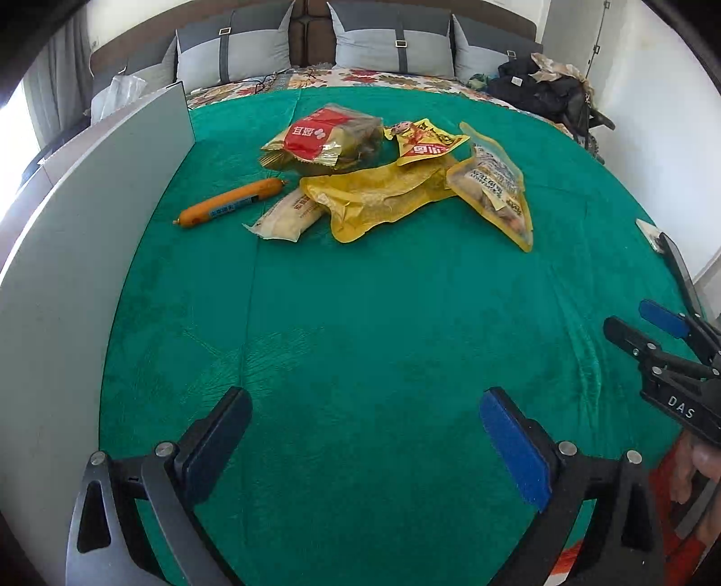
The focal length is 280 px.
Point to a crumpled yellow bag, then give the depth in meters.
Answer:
(374, 199), 0.179 meters

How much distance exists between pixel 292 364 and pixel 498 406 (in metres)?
0.100

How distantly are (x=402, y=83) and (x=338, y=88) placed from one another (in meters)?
0.542

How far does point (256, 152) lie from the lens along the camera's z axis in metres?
0.257

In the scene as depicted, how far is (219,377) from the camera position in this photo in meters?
0.131

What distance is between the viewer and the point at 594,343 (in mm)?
155

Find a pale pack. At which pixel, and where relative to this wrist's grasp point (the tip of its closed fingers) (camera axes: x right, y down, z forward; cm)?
[289,219], offset (-5.0, -9.5, 4.2)

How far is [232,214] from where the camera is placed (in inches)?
7.77

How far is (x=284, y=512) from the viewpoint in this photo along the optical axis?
0.324 feet

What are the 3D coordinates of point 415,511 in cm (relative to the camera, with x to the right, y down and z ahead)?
(2.4, 9.4, 10.3)

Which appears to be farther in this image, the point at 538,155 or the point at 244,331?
the point at 538,155

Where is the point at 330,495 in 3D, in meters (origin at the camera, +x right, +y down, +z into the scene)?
(-0.016, 0.084, 0.106)

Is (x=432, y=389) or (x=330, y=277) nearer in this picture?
(x=432, y=389)

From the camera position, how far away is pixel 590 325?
0.163 meters

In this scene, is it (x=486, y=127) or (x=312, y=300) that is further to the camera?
(x=486, y=127)

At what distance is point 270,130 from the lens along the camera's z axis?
293 millimetres

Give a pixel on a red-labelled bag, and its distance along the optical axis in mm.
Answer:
[322, 140], 172 mm

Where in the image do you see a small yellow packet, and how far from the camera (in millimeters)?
(424, 142), 210 millimeters

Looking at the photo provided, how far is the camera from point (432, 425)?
0.413 ft

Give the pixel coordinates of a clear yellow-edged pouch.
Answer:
[496, 189]

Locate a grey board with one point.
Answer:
(68,271)

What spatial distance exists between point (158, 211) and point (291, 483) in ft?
0.853

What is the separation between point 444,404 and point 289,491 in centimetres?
8.8
